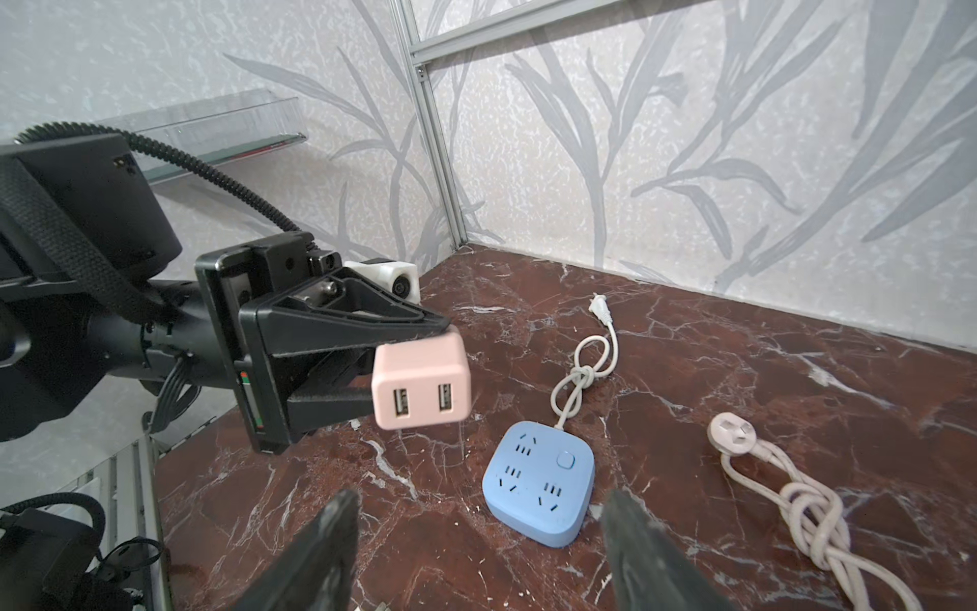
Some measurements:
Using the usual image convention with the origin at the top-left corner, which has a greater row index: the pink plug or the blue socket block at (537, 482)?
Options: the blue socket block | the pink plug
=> the blue socket block
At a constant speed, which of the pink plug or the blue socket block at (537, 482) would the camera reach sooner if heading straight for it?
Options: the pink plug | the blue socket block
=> the pink plug
